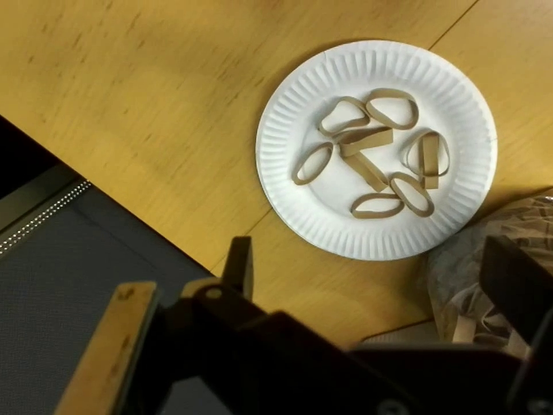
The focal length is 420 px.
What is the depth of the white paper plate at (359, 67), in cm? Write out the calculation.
Actual span ≈ 22.7 cm
Opposite edges: (257, 135), (495, 165)
Span in the image = √((495 - 257)² + (165 - 135)²) = 240 px
Distance from the camera = focal length × actual span / span in the image = 420 × 22.7 / 240 = 39.7 cm
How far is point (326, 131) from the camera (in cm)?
41.4
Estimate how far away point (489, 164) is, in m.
0.387
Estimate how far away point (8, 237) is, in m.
0.469
